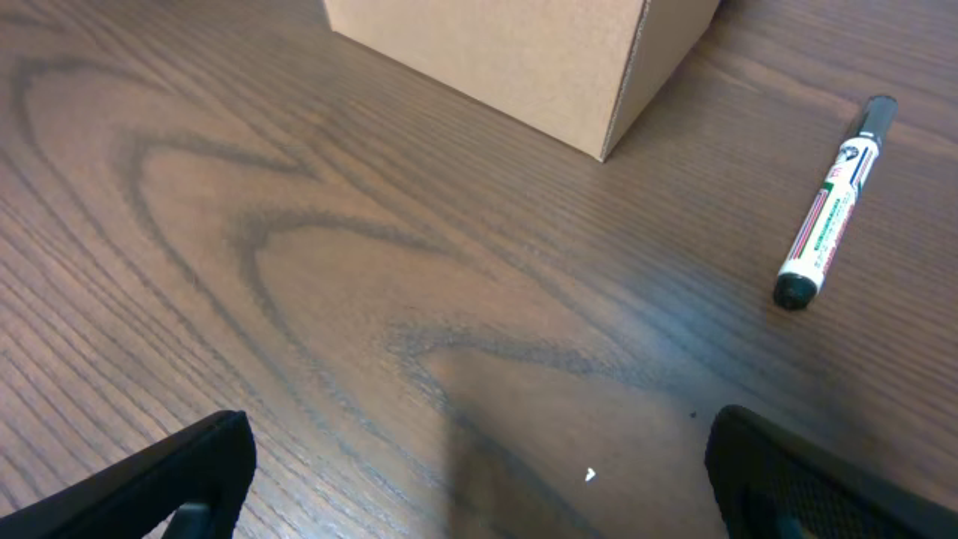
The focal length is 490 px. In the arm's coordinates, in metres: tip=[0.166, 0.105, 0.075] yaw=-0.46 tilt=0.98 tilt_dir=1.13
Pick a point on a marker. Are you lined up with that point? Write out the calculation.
Marker: pixel (806, 264)
Spot straight below the gripper: (483, 497)
Gap right in the image ≈ 0.130 m
Gap up in the image ≈ 0.083 m
Image right, in the arm's axes = (cos(yaw), sin(yaw)) = (cos(-0.46), sin(-0.46)) = (0.896, -0.444)
Image up, in the arm's axes = (-sin(yaw), cos(yaw)) = (0.444, 0.896)
Move = gap right * image right + gap up * image up = 0.130 * (0.896, -0.444) + 0.083 * (0.444, 0.896) = (0.153, 0.017) m
Target = tip + move = (0.166, 0.105) + (0.153, 0.017) = (0.319, 0.122) m
Length of the move = sqrt(0.153^2 + 0.017^2) = 0.154 m
Lined up (within 0.02 m)? 0.154 >= 0.02, so no
